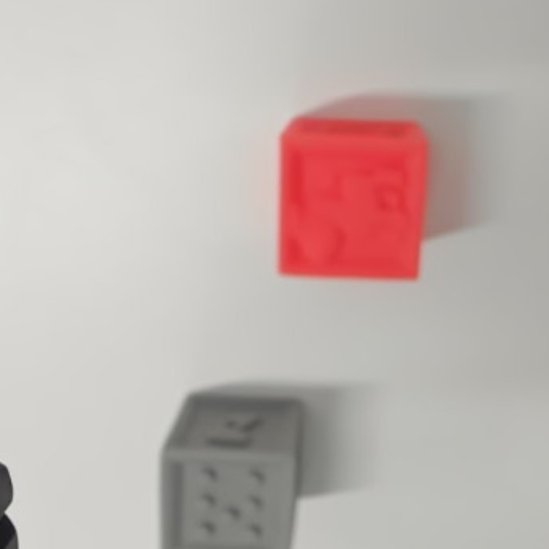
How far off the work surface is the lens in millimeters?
345

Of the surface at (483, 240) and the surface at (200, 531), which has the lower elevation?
surface at (483, 240)

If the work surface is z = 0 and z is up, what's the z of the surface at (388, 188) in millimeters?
49

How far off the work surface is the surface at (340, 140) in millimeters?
48

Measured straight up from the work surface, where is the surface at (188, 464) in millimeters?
53

